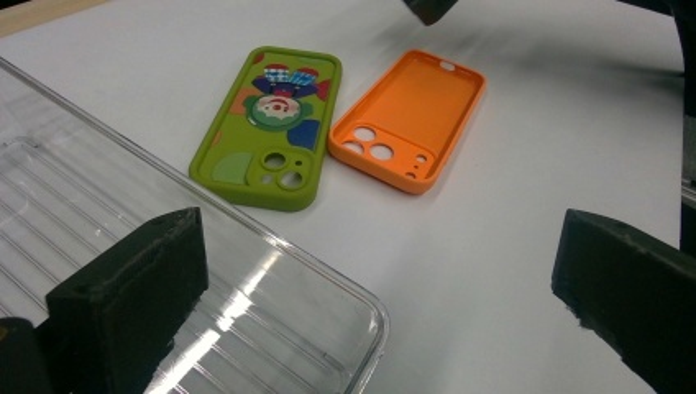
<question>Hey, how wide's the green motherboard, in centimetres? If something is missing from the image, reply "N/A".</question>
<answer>N/A</answer>
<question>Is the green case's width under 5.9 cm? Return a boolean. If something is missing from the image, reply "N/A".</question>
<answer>False</answer>
